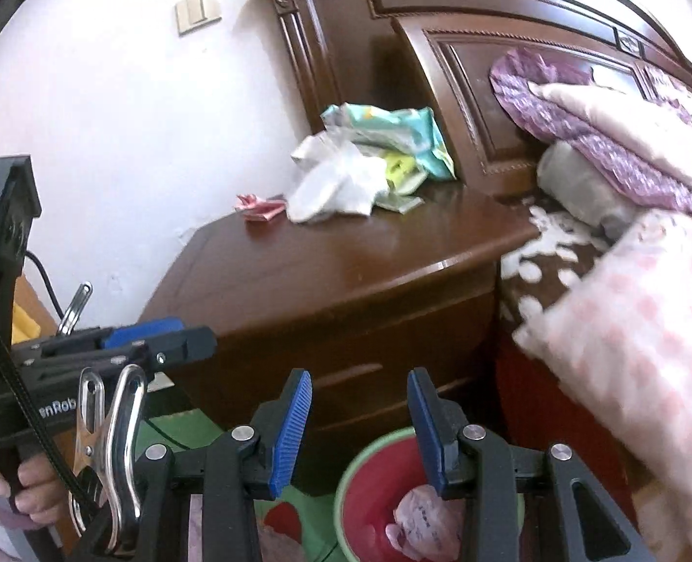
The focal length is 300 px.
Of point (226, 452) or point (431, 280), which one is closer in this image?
point (226, 452)

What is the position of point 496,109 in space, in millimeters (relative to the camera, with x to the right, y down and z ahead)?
(228, -271, 367)

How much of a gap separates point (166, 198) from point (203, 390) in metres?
0.428

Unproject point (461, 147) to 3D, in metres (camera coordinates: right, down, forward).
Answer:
(0.160, -0.191, 0.373)

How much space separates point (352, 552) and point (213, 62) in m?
0.795

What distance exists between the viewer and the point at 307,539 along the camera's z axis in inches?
17.67

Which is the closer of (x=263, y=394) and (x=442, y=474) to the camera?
(x=442, y=474)

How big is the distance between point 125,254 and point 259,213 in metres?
0.399

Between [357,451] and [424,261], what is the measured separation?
1.155 ft

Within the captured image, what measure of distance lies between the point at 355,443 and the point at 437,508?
192 mm

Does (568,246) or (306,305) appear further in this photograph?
(568,246)

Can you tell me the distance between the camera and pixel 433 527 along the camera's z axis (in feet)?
1.156

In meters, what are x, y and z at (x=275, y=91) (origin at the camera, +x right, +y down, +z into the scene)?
(-0.133, -0.352, 0.466)

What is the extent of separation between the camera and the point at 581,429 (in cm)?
19.5

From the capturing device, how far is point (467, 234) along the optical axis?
25.5 centimetres

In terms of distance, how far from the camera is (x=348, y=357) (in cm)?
30.8

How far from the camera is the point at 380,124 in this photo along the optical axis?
0.338m

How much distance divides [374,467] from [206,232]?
19.39 inches

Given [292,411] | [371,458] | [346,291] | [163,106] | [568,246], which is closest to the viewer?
[292,411]

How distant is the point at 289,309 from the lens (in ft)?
0.765

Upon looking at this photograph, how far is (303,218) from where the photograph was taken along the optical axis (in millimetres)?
375

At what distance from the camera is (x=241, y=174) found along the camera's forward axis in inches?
21.17

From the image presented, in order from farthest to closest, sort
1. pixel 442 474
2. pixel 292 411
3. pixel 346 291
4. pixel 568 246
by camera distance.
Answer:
1. pixel 568 246
2. pixel 346 291
3. pixel 292 411
4. pixel 442 474
